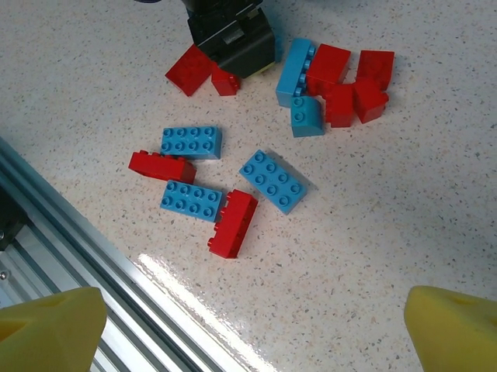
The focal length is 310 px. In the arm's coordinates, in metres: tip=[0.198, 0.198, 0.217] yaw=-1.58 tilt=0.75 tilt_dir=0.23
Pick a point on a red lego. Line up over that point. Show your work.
Red lego: at (237, 213)
Spot straight below the gripper: (300, 280)
Gap right in the image ≈ -0.054 m
Gap up in the image ≈ 0.062 m
Image right, in the arm's axes = (cos(yaw), sin(yaw)) = (cos(-1.58), sin(-1.58)) = (-0.009, -1.000)
Image up, in the arm's axes = (-sin(yaw), cos(yaw)) = (1.000, -0.009)
Move = gap right · image right + gap up · image up = -0.054 · (-0.009, -1.000) + 0.062 · (1.000, -0.009) = (0.062, 0.053) m
New position = tip + move = (0.198, 0.198) + (0.062, 0.053) = (0.260, 0.251) m
Distance to move = √(0.062² + 0.053²) = 0.082 m
Lined up already (within 0.02 m)? 0.082 ≥ 0.02, so no
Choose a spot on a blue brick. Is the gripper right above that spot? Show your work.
Blue brick: at (261, 170)
Spot straight below the gripper: (300, 280)
Gap right in the image ≈ -0.032 m
Gap up in the image ≈ 0.105 m
Image right, in the arm's axes = (cos(yaw), sin(yaw)) = (cos(-1.58), sin(-1.58)) = (-0.009, -1.000)
Image up, in the arm's axes = (-sin(yaw), cos(yaw)) = (1.000, -0.009)
Move = gap right · image right + gap up · image up = -0.032 · (-0.009, -1.000) + 0.105 · (1.000, -0.009) = (0.105, 0.031) m
New position = tip + move = (0.198, 0.198) + (0.105, 0.031) = (0.303, 0.229) m
Distance to move = √(0.105² + 0.031²) = 0.109 m
Lined up (within 0.02 m)? 0.109 ≥ 0.02, so no
